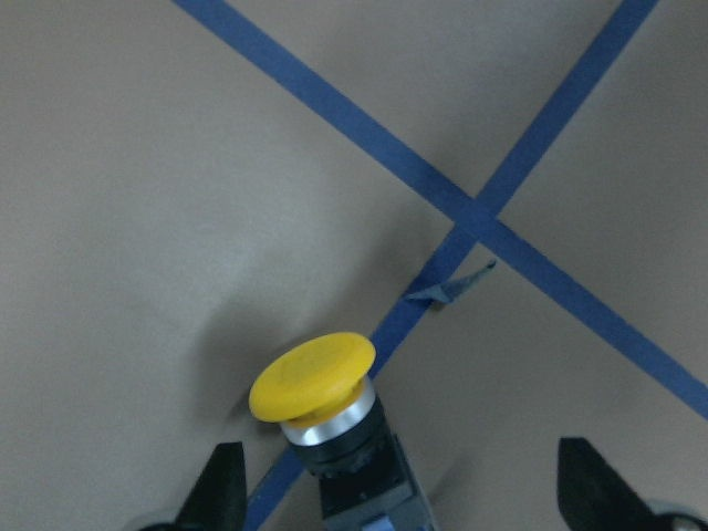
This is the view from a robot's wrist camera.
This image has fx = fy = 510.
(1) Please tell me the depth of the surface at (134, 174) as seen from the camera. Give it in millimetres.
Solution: 161 millimetres
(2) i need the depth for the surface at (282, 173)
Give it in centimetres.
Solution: 16.5 centimetres
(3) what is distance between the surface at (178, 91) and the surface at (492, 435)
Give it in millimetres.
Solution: 156 millimetres
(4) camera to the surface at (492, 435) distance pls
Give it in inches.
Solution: 7.1 inches
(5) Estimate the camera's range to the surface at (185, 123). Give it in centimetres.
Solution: 16.1 centimetres
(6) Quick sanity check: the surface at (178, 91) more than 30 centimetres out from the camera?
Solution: No
